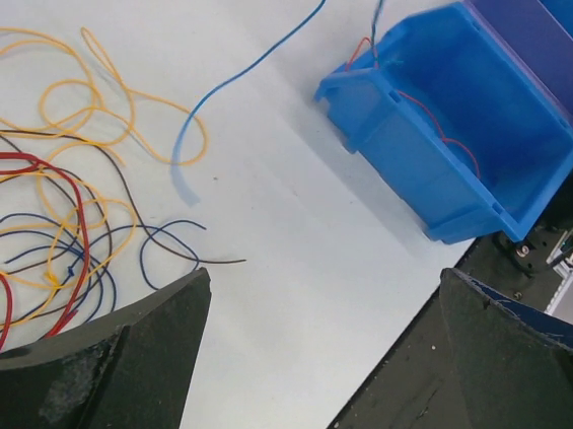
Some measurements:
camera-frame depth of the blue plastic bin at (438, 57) I'd estimate 45.1 centimetres.
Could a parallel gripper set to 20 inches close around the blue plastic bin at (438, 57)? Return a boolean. true
